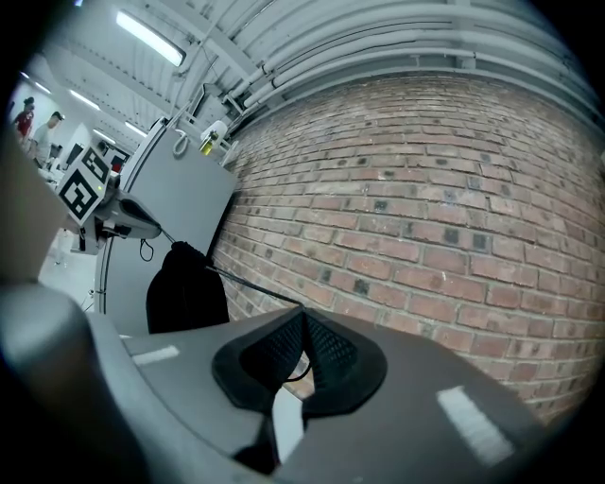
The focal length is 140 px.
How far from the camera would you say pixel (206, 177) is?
622 mm
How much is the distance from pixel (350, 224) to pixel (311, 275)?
193 mm
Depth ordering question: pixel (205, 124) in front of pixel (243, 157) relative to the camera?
no
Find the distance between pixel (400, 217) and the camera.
339 mm
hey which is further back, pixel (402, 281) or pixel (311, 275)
pixel (311, 275)
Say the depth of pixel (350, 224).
410 mm
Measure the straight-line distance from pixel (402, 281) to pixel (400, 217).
165 mm
